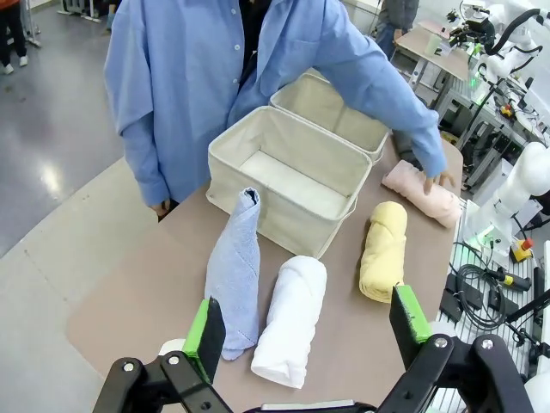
How far away does the spot at [161, 318] sit from the point where this was shot? -> 19.2 inches.
Determine whether the spot at [214, 17] or the spot at [51, 89] is closer to the camera. -> The spot at [214, 17].
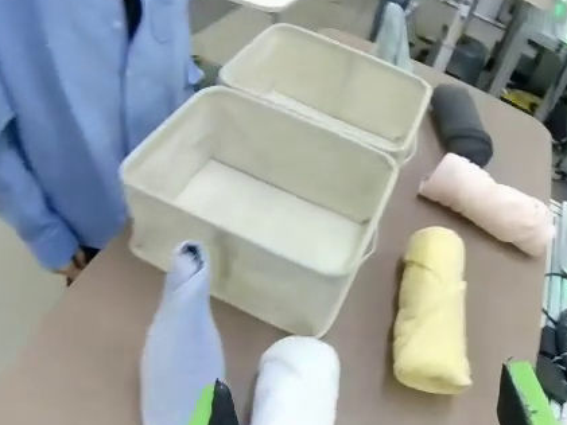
How far away does the spot at [299, 78] sit from the point where this was shot? -> 33.5 inches.
Determine whether the spot at [3, 266] or the spot at [442, 293] is closer to the camera. -> The spot at [442, 293].
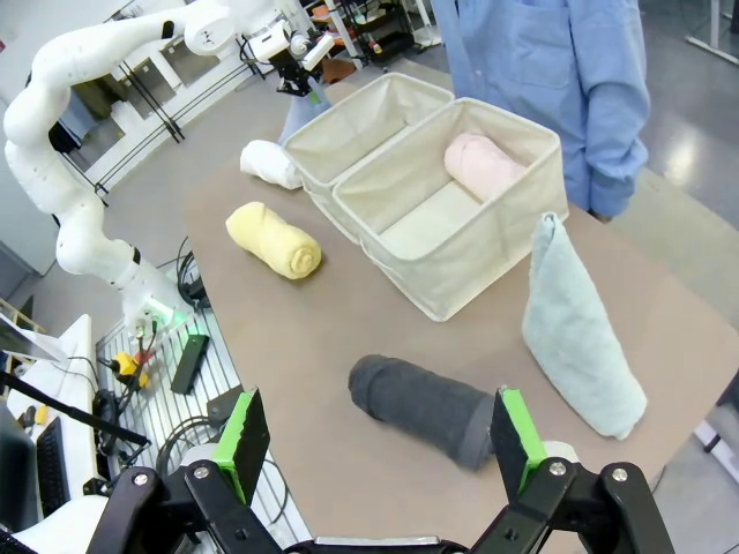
How far away does the spot at [280, 241] sit from the point where this was shot? -> 27.4 inches.
Determine whether the spot at [612, 146] or the spot at [233, 376] is closer to the camera. -> The spot at [612, 146].
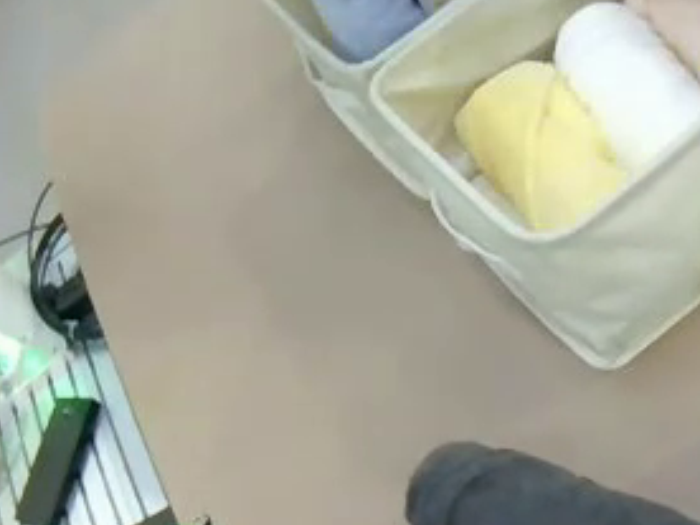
How far away does the spot at [437, 353] sit from the point where this was shot? -> 25.1 inches.
Determine whether the spot at [128, 427] or the spot at [161, 13] is closer to the camera. -> The spot at [128, 427].
